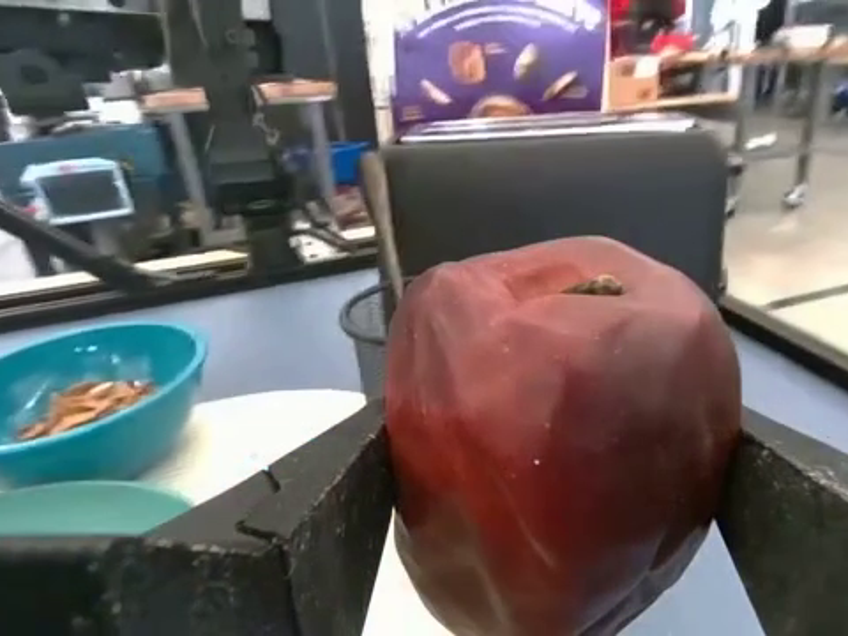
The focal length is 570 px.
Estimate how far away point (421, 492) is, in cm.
8.5
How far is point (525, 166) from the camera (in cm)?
35.1
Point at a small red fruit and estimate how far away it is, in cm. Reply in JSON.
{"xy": [562, 440], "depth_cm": 7.4}
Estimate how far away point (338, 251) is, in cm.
68.3
